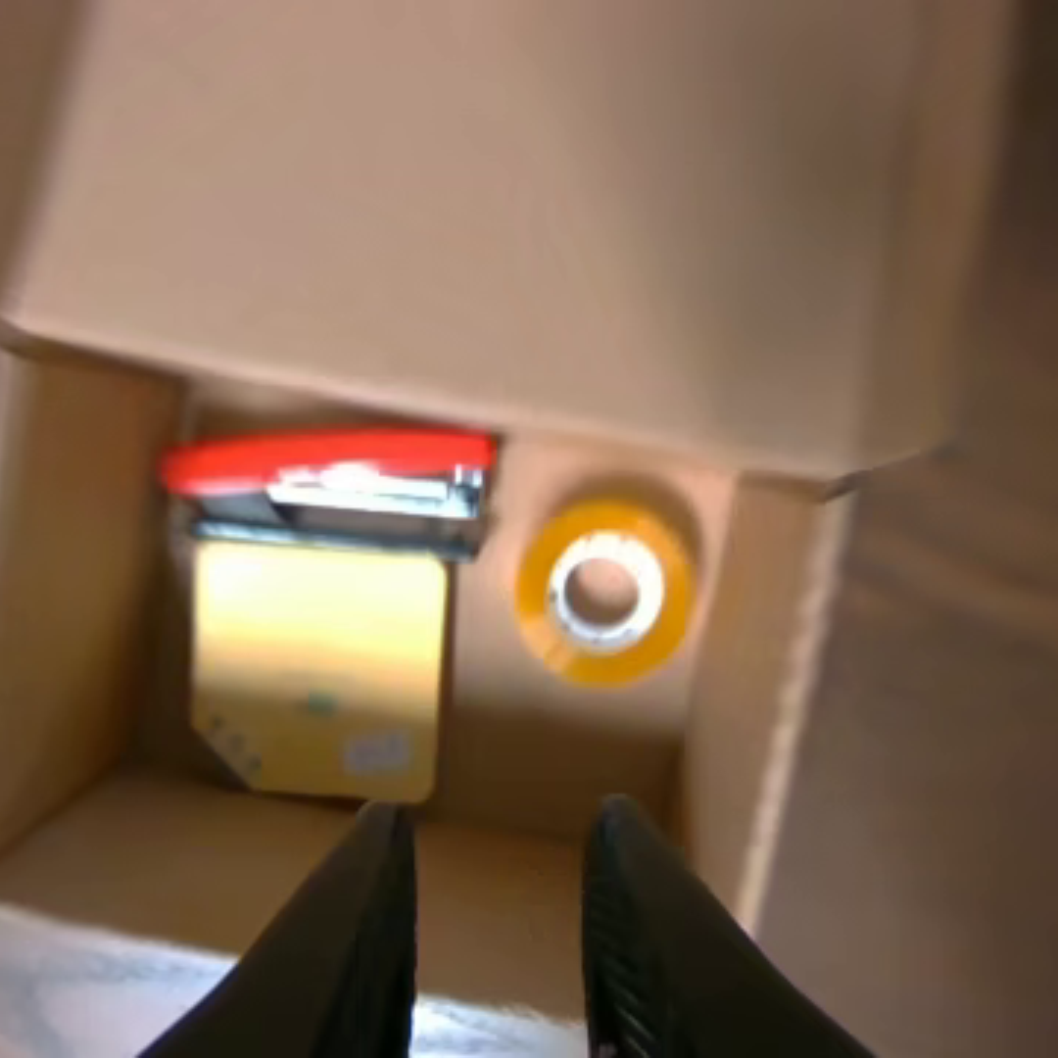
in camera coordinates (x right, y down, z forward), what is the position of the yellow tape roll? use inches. (1.4, 1.6, 11.8)
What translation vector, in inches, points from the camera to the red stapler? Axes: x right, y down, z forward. (-1.4, -0.4, 11.7)
